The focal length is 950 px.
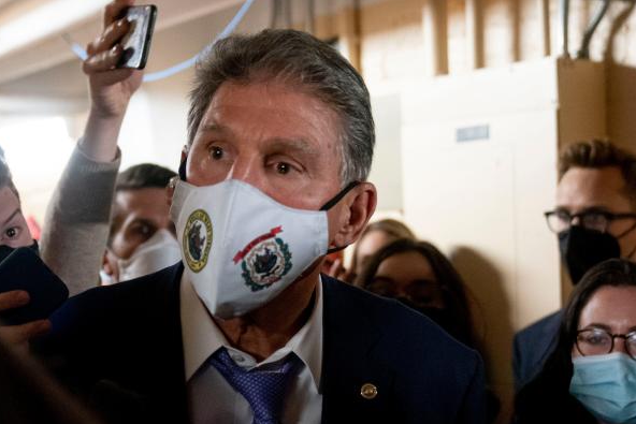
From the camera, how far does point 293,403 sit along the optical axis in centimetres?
143

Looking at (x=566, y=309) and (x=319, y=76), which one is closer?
(x=319, y=76)

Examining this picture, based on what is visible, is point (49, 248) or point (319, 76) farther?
point (49, 248)

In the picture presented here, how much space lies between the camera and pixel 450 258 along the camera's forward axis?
13.6 feet

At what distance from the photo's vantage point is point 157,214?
2.90m

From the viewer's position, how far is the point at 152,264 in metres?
2.69

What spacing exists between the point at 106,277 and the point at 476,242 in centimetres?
162

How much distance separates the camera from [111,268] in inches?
117

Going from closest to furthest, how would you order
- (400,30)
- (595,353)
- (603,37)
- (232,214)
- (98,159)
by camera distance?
(232,214) < (98,159) < (595,353) < (603,37) < (400,30)

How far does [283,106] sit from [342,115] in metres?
0.10

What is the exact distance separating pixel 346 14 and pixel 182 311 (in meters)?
3.81

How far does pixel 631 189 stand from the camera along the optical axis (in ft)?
10.1

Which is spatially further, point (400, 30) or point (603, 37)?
point (400, 30)

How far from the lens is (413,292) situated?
3.04 meters

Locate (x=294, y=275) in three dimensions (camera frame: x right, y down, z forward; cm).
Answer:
(-4, 10, 143)

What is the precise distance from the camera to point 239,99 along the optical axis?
1406 mm

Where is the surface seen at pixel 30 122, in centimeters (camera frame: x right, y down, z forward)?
(-233, -72, 763)

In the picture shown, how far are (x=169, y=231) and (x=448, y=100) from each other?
169cm

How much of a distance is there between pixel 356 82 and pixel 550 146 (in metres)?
2.43

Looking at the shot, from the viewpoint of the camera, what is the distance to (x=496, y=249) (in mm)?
3946

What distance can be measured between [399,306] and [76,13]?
9.91 feet

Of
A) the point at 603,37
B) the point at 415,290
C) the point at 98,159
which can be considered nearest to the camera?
the point at 98,159

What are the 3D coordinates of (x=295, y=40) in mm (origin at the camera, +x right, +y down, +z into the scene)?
(-34, -257, 1437)
